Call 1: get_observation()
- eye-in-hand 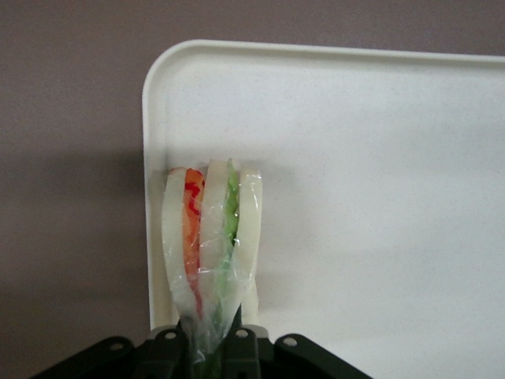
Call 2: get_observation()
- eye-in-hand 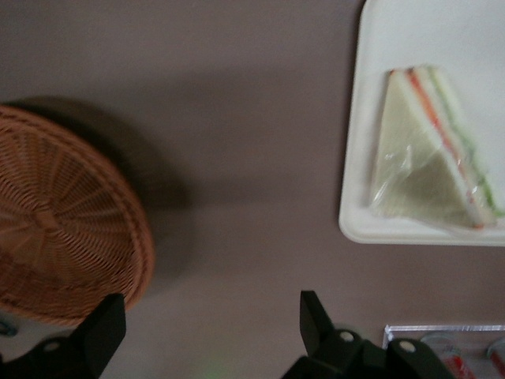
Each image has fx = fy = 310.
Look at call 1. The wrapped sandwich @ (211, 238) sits fourteen centimetres from the camera.
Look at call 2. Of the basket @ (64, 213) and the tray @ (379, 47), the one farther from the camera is the basket.
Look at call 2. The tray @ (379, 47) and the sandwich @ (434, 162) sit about thirteen centimetres from each other.
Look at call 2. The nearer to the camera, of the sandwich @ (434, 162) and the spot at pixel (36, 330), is the sandwich @ (434, 162).
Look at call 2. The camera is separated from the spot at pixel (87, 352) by eleven centimetres.
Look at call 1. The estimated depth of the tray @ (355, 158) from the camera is twenty centimetres.
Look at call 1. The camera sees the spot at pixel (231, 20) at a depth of eighteen centimetres.
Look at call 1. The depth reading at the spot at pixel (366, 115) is nineteen centimetres.
